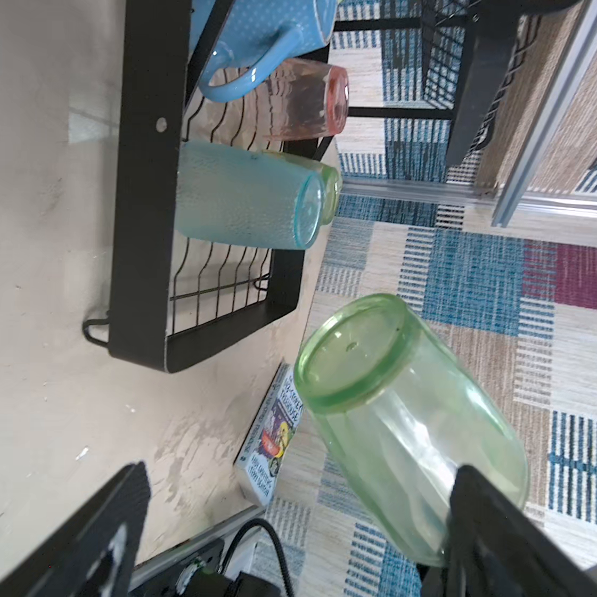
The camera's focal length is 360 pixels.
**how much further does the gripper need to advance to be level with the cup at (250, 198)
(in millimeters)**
about 201 millimeters

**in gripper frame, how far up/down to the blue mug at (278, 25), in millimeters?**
124 millimeters up

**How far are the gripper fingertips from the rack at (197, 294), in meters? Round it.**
about 0.31 meters

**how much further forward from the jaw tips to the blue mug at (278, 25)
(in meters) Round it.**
about 0.23 meters

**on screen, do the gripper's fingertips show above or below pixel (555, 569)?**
above

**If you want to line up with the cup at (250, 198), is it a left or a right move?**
left

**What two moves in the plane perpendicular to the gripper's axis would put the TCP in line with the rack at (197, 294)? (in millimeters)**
112 millimeters to the left, 95 millimeters down

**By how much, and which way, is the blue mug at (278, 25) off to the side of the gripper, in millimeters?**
16 millimeters to the left

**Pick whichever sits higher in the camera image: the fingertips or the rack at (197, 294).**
the rack at (197, 294)

